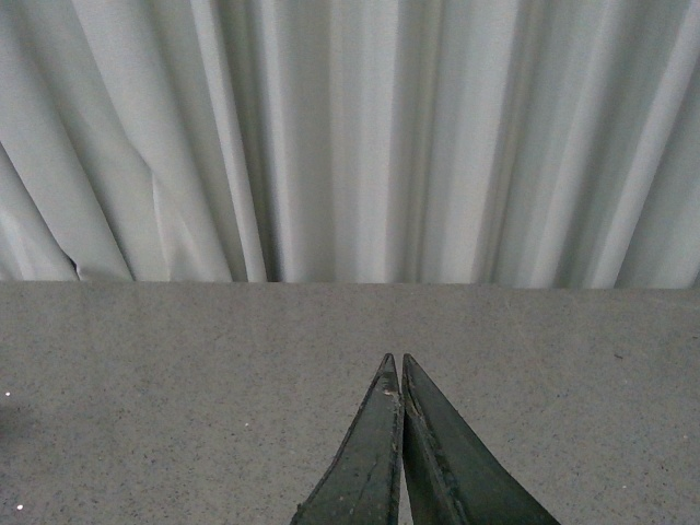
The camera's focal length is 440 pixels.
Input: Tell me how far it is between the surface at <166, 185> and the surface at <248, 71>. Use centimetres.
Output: 17.8
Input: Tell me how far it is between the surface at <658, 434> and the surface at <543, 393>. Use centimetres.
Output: 10.6
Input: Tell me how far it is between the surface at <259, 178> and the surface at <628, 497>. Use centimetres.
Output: 53.7
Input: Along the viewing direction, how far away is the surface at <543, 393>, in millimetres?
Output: 461
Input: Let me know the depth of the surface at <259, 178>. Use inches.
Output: 23.8
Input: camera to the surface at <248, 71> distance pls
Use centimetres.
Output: 53.0
